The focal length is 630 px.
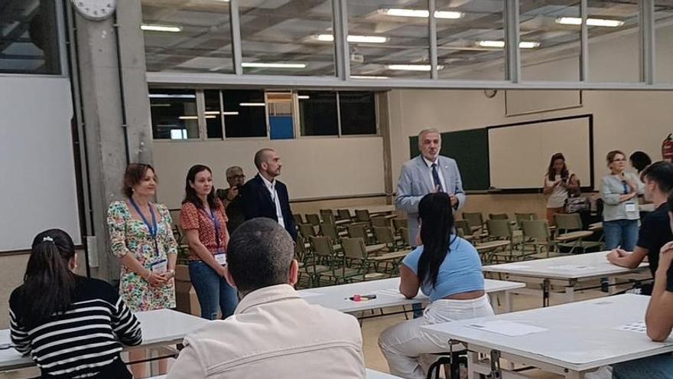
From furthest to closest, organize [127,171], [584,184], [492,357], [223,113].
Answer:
[223,113] > [584,184] > [127,171] > [492,357]

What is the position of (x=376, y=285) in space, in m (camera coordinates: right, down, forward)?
(0.25, 0.61, 3.97)

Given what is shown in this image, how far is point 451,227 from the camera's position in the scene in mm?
3344

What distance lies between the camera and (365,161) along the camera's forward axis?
13148 millimetres

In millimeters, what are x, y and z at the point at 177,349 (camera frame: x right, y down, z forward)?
(-746, 751, 2963)

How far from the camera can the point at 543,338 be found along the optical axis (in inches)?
100

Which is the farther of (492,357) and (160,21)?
(160,21)

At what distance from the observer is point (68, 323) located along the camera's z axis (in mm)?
2379

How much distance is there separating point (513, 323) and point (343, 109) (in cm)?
1060

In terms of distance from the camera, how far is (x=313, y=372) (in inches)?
51.7

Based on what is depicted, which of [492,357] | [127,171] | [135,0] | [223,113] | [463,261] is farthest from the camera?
[223,113]

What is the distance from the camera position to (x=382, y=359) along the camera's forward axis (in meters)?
4.71

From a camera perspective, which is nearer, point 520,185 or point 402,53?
point 402,53

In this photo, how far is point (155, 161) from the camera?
11.5m

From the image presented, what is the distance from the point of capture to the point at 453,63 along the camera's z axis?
6.54 meters

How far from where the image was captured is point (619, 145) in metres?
9.46

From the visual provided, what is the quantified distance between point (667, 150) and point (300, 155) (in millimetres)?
6639

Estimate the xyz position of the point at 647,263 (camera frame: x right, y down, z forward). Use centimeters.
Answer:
(209, 49, 424)

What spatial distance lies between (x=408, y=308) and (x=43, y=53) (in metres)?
3.33

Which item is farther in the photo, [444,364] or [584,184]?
[584,184]

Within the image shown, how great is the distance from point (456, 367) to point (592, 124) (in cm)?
774

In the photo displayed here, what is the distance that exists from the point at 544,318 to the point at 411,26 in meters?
4.12

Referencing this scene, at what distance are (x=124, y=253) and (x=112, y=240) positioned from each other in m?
0.12
